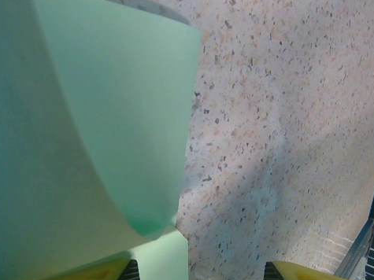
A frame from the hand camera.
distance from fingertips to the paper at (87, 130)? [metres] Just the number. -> 0.054
